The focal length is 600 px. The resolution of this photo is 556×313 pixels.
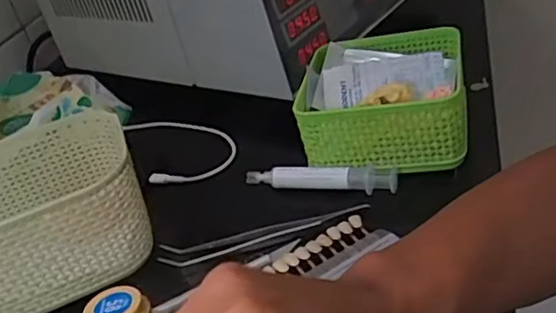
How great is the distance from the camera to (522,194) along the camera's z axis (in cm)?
32.2

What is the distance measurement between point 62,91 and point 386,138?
37.5 cm

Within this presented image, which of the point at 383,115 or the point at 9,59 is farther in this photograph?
the point at 9,59

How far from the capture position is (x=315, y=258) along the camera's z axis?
38.5 centimetres

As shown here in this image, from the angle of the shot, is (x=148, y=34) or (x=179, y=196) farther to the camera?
(x=148, y=34)

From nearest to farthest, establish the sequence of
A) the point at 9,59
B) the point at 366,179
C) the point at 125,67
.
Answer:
the point at 366,179 < the point at 125,67 < the point at 9,59

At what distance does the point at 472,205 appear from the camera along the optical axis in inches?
13.14

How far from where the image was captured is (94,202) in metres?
0.37

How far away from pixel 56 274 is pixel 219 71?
29.2cm

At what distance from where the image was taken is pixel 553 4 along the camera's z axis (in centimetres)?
99.5

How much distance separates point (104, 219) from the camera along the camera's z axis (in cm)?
38.1

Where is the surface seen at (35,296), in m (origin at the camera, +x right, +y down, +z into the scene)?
(-0.156, 0.090, 0.390)

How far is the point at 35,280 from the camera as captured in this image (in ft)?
1.26

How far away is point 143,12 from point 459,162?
0.35 metres

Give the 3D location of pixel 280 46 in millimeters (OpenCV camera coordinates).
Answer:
(2, -101, 553)

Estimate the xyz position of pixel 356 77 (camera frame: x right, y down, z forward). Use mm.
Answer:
(69, -69, 526)

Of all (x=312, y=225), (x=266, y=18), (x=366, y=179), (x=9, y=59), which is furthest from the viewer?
(x=9, y=59)

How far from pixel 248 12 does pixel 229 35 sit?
4.3cm

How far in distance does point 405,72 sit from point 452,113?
9.1 cm

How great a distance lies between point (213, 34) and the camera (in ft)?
1.93

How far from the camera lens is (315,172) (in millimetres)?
482

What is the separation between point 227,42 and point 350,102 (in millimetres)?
143
